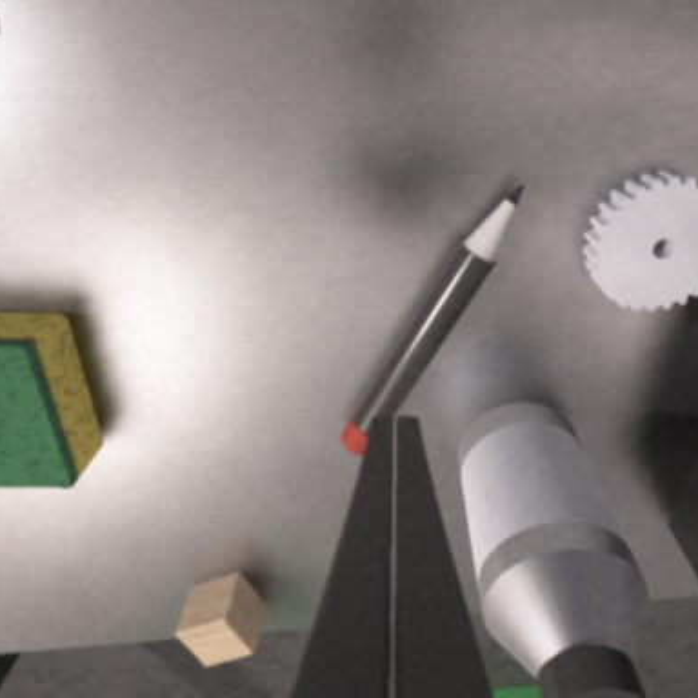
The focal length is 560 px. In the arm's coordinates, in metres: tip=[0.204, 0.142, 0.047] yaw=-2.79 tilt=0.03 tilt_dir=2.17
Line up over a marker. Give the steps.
Marker: pixel (431, 324)
Spot straight below the gripper: (394, 293)
Offset right in the image ≈ 0.015 m
Offset up in the image ≈ -0.006 m
Image right, in the arm's axes = (cos(yaw), sin(yaw)) = (cos(-2.79), sin(-2.79)) = (-0.939, -0.344)
Image up, in the arm's axes = (-sin(yaw), cos(yaw)) = (0.344, -0.939)
Move = offset right × image right + offset up × image up = 0.015 × (-0.939, -0.344) + (-0.006) × (0.344, -0.939) = (-0.016, 0.000) m
Target = tip + move = (0.204, 0.142) + (-0.016, 0.000) = (0.188, 0.142) m
Distance to move = √((-0.016)² + 0.000²) = 0.016 m
Already lined up (within 0.02 m)? 0.016 < 0.02, so yes
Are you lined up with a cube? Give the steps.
Cube: pixel (222, 620)
Spot straight below the gripper: (394, 293)
Offset right in the image ≈ -0.084 m
Offset up in the image ≈ -0.166 m
Image right, in the arm's axes = (cos(yaw), sin(yaw)) = (cos(-2.79), sin(-2.79)) = (-0.939, -0.344)
Image up, in the arm's axes = (-sin(yaw), cos(yaw)) = (0.344, -0.939)
Move = offset right × image right + offset up × image up = -0.084 × (-0.939, -0.344) + (-0.166) × (0.344, -0.939) = (0.022, 0.185) m
Target = tip + move = (0.204, 0.142) + (0.022, 0.185) = (0.226, 0.327) m
Distance to move = √(0.022² + 0.185²) = 0.186 m
Lined up (within 0.02 m)? 0.186 ≥ 0.02, so no
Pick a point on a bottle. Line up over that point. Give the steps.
Bottle: pixel (551, 555)
Spot straight below the gripper: (394, 293)
Offset right in the image ≈ 0.051 m
Offset up in the image ≈ -0.055 m
Image right, in the arm's axes = (cos(yaw), sin(yaw)) = (cos(-2.79), sin(-2.79)) = (-0.939, -0.344)
Image up, in the arm's axes = (-sin(yaw), cos(yaw)) = (0.344, -0.939)
Move = offset right × image right + offset up × image up = 0.051 × (-0.939, -0.344) + (-0.055) × (0.344, -0.939) = (-0.067, 0.034) m
Target = tip + move = (0.204, 0.142) + (-0.067, 0.034) = (0.137, 0.176) m
Distance to move = √((-0.067)² + 0.034²) = 0.075 m
Already lined up (within 0.02 m)? 0.075 ≥ 0.02, so no
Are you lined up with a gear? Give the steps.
Gear: pixel (653, 219)
Spot straight below the gripper: (394, 293)
Offset right in the image ≈ 0.093 m
Offset up in the image ≈ 0.035 m
Image right, in the arm's axes = (cos(yaw), sin(yaw)) = (cos(-2.79), sin(-2.79)) = (-0.939, -0.344)
Image up, in the arm's axes = (-sin(yaw), cos(yaw)) = (0.344, -0.939)
Move = offset right × image right + offset up × image up = 0.093 × (-0.939, -0.344) + 0.035 × (0.344, -0.939) = (-0.075, -0.065) m
Target = tip + move = (0.204, 0.142) + (-0.075, -0.065) = (0.129, 0.077) m
Distance to move = √((-0.075)² + (-0.065)²) = 0.099 m
Lined up (within 0.02 m)? 0.099 ≥ 0.02, so no
